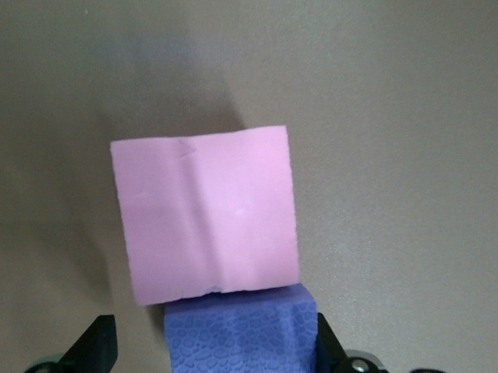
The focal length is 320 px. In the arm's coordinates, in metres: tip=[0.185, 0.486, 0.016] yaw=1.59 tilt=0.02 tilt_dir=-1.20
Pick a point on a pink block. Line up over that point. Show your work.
Pink block: at (208, 199)
Spot straight below the gripper: (211, 319)
Gap right in the picture ≈ 0.003 m
Gap up in the picture ≈ 0.066 m
Picture right, in the arm's axes = (cos(yaw), sin(yaw)) = (cos(1.59), sin(1.59)) = (-0.019, 1.000)
Picture up, in the arm's axes = (-sin(yaw), cos(yaw)) = (-1.000, -0.019)
Move = gap right × picture right + gap up × picture up = 0.003 × (-0.019, 1.000) + 0.066 × (-1.000, -0.019) = (-0.066, 0.002) m
Goal = tip + move = (0.185, 0.486) + (-0.066, 0.002) = (0.119, 0.488) m
Length of the move = √((-0.066)² + 0.002²) = 0.066 m
Already lined up (within 0.02 m)? 0.066 ≥ 0.02, so no
